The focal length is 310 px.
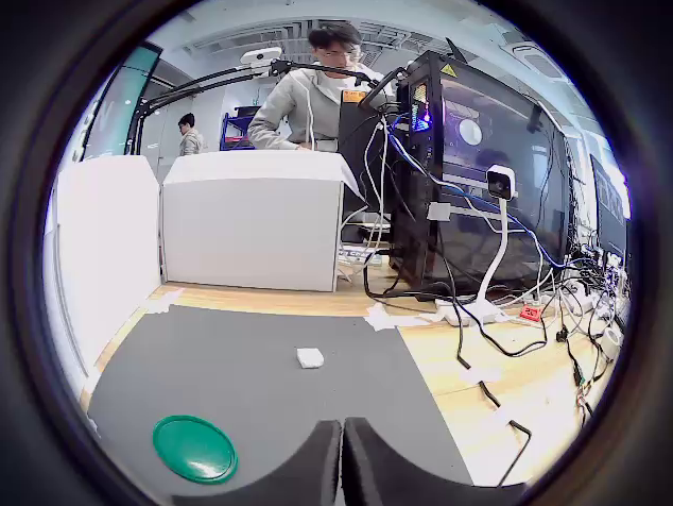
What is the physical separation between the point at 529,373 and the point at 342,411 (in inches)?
9.70

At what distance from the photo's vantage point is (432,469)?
0.16 metres

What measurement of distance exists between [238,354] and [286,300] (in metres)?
0.17

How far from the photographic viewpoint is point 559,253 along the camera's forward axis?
53.9 cm

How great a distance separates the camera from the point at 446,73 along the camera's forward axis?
40.5 centimetres

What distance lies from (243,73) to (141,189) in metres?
0.31

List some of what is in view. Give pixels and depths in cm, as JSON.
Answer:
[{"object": "white terminal", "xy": [309, 358], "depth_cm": 31.9}, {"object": "green lid", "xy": [194, 448], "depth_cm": 15.4}, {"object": "person", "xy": [315, 94], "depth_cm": 83.7}]

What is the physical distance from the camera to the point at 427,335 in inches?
15.35

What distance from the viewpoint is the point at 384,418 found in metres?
0.23

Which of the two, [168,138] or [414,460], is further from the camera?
[168,138]

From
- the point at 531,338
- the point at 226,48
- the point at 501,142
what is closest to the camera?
the point at 531,338

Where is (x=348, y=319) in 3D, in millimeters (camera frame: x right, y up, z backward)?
(18, -96, -433)

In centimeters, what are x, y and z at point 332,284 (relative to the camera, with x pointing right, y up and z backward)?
(-0.6, -5.4, -52.9)

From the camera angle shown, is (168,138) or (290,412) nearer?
(290,412)

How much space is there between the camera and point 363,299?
0.51 m

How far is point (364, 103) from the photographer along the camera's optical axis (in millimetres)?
565

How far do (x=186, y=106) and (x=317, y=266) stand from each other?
4.58 metres

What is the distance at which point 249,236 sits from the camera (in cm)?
48.6
